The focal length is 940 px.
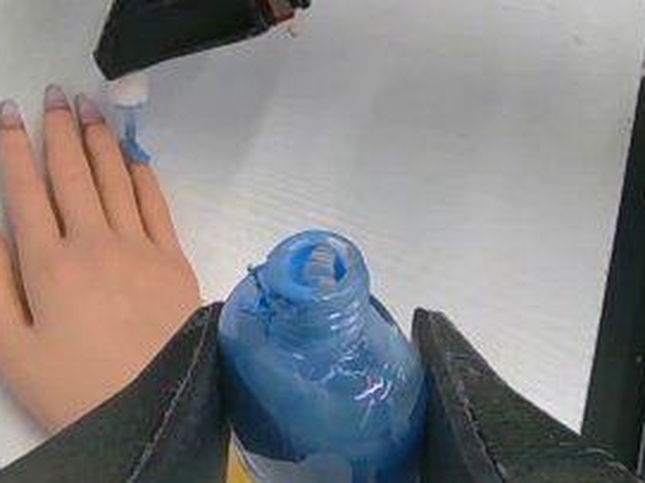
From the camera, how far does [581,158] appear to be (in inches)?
19.30

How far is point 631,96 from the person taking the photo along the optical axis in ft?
1.692

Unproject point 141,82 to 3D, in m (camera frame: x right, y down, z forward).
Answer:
(-0.079, -0.069, 0.407)

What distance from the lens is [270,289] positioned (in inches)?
4.59

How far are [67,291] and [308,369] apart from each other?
27.2 centimetres

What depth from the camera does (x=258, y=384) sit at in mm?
109

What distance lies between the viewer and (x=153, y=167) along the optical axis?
17.23 inches

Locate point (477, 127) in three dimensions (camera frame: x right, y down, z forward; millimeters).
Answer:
(81, -59, 485)

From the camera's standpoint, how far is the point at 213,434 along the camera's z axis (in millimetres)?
94

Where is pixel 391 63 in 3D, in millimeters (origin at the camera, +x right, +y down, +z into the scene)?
(36, -94, 491)

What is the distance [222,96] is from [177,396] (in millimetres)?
369

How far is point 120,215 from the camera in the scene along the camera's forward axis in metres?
0.400

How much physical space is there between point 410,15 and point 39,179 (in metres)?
0.223

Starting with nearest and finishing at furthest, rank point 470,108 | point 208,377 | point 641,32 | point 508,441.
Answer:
point 508,441, point 208,377, point 470,108, point 641,32

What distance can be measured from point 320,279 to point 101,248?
0.280 meters

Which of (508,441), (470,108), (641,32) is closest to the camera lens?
(508,441)

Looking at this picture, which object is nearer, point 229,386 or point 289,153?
point 229,386

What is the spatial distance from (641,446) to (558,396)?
1.87 inches

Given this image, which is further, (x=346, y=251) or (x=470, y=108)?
(x=470, y=108)

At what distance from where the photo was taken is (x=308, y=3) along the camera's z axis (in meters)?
0.359

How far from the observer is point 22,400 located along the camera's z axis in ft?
1.198

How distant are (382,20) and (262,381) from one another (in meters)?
0.417

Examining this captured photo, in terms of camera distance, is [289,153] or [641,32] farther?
[641,32]
